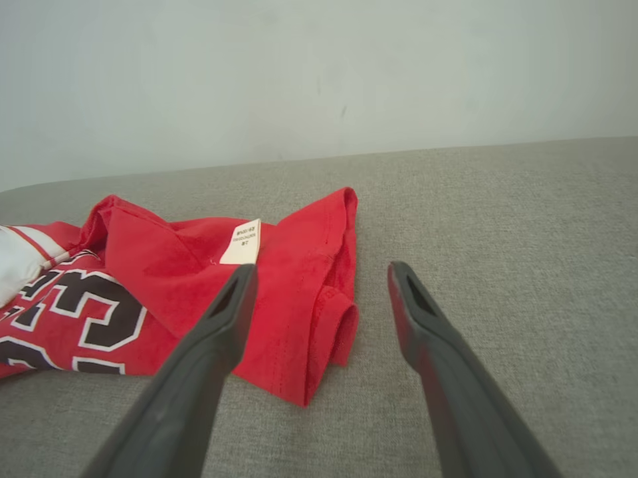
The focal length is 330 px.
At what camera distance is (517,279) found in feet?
0.628

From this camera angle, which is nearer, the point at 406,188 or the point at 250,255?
the point at 250,255

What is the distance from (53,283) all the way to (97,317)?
1.75 inches

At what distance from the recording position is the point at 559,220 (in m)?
0.223

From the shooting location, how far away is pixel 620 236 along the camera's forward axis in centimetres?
20.5

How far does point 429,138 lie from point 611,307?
1.183 feet

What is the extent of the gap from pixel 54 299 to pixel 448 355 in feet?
0.679

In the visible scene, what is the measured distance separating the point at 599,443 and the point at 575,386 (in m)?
0.024

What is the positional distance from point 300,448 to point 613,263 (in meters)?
0.212

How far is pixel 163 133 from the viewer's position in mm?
535

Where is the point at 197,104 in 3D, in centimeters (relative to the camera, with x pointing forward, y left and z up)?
(49.6, 18.3, 20.4)

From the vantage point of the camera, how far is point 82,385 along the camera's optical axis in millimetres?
188

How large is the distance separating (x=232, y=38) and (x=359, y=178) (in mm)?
283

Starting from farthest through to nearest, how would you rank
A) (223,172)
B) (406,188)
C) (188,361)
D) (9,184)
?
(9,184) > (223,172) > (406,188) > (188,361)

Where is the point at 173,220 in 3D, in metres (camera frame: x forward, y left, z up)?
(0.291, 0.127, 0.016)

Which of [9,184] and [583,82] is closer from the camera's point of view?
[583,82]

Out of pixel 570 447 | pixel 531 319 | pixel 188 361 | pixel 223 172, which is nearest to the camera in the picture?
pixel 188 361

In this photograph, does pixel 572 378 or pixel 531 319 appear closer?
pixel 572 378

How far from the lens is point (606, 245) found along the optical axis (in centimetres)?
20.0

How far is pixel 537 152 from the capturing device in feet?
1.017

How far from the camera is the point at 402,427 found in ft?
0.481

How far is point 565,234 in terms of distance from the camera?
0.213 meters

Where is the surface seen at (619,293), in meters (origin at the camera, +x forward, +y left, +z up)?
(0.175, -0.173, -0.031)
